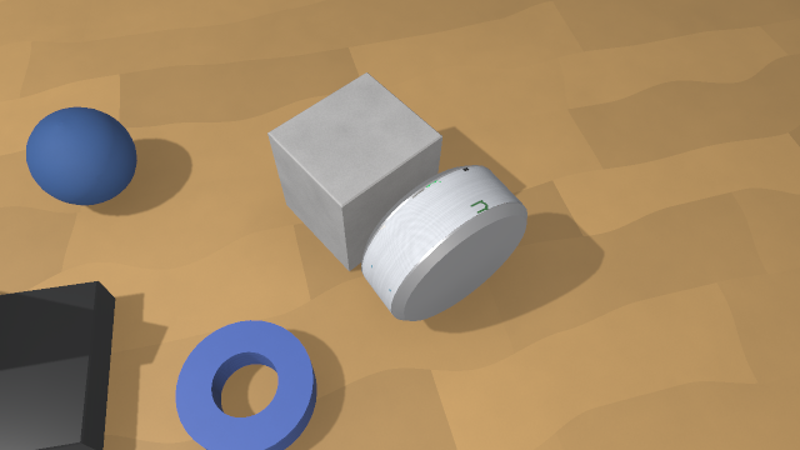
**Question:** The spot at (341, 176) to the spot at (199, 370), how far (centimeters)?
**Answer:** 11.8

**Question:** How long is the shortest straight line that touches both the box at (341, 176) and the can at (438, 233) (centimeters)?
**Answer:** 1.7

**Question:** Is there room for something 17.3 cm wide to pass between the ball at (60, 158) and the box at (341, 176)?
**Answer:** No

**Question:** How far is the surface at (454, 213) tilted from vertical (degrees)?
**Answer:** 84

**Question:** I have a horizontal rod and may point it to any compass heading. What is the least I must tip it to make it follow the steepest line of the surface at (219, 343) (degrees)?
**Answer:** 0

